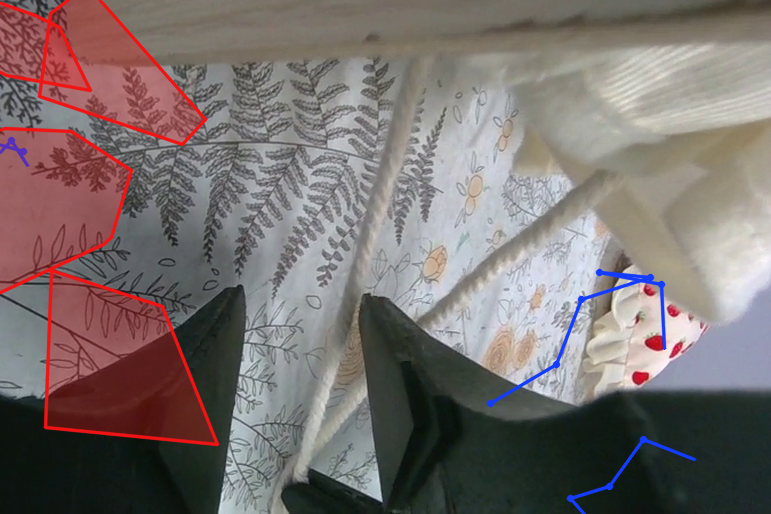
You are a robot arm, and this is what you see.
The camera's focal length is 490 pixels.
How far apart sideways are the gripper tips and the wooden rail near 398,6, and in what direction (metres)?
0.012 metres to the right
